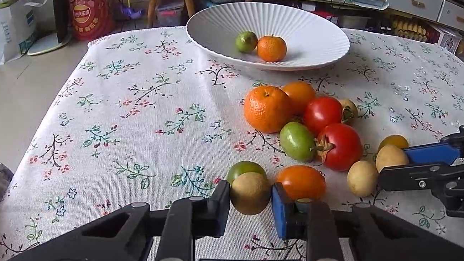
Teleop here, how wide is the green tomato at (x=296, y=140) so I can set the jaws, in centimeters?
roughly 3.5 cm
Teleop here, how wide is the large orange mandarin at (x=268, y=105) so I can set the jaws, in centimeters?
roughly 4.1 cm
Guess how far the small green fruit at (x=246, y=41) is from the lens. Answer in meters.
roughly 0.309 m
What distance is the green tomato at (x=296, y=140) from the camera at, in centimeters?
roughly 20.5 cm
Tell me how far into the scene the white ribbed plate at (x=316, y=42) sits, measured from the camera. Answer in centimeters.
roughly 33.8 cm
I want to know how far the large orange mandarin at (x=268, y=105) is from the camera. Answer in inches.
roughly 8.5 in
